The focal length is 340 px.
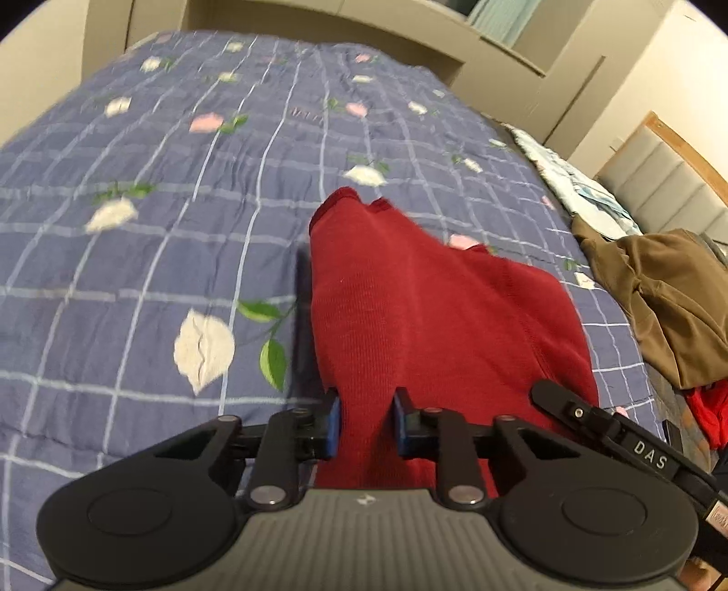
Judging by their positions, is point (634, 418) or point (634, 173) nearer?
point (634, 418)

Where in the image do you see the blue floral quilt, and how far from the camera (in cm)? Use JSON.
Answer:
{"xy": [136, 272], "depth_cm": 20.0}

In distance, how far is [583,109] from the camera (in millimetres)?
1484

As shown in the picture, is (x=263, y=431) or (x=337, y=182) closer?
(x=263, y=431)

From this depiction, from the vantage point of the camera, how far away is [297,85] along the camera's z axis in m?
0.53

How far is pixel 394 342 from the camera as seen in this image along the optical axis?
163mm

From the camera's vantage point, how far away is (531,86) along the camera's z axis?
1.39m

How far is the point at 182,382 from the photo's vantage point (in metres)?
0.17

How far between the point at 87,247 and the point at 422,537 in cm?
28.6

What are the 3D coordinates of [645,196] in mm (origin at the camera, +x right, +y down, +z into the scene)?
(1300, -556, 1113)

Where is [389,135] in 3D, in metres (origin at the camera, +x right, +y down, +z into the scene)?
(0.035, -0.290, 0.492)

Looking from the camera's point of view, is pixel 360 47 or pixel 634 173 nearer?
pixel 360 47

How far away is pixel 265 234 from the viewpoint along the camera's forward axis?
0.892ft

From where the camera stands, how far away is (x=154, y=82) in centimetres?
38.3

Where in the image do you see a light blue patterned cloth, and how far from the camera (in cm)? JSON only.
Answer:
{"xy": [582, 191], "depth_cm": 91.7}

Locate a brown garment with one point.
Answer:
[669,291]

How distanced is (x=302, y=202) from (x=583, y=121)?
2.20 m

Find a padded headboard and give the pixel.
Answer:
[669,181]

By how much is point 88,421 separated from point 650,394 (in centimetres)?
61.3

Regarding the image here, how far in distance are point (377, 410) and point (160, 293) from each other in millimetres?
166

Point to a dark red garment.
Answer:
[432,309]

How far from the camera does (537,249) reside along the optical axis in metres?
0.43
